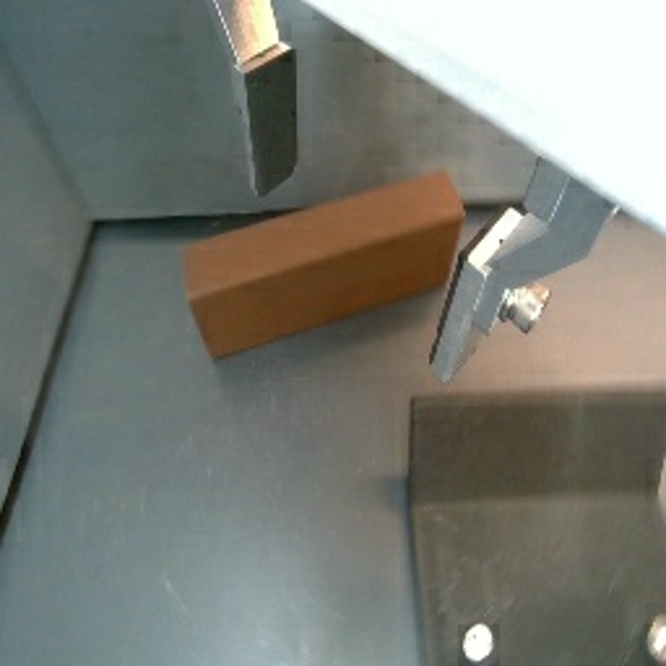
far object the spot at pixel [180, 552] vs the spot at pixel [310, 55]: the spot at pixel [310, 55]
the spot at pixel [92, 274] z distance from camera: 27.0 centimeters
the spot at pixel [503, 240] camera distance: 11.0 centimeters
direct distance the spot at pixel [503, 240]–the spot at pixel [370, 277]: 12.2 centimeters
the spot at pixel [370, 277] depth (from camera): 23.0 centimeters
